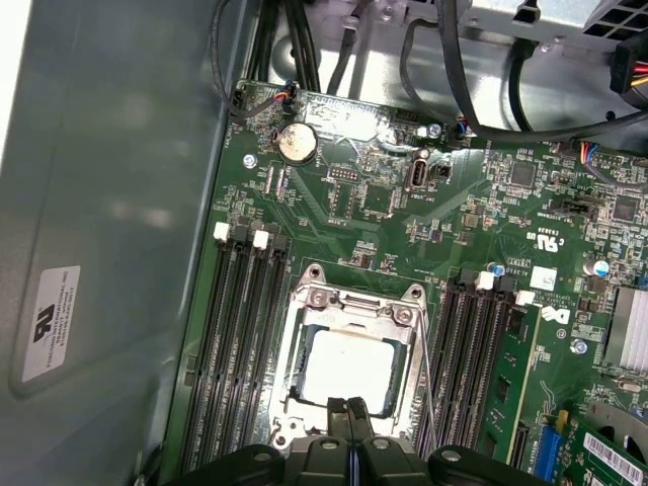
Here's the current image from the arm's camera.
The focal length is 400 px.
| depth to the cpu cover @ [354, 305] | 211 millimetres |
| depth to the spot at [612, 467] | 169 millimetres |
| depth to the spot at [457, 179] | 216 millimetres |
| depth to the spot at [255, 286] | 215 millimetres |
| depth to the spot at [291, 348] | 216 millimetres |
